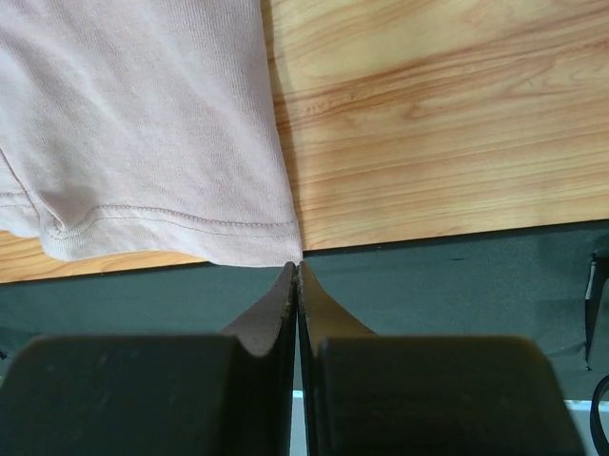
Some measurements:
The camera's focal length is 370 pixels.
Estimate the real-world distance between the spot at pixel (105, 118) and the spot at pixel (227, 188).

2.0 inches

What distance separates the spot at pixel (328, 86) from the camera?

4.6 inches

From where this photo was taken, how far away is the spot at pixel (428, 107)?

4.5 inches

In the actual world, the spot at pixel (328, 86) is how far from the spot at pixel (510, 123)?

2.2 inches

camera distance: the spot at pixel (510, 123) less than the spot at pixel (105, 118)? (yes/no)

yes

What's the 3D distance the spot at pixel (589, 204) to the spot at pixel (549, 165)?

0.9 inches

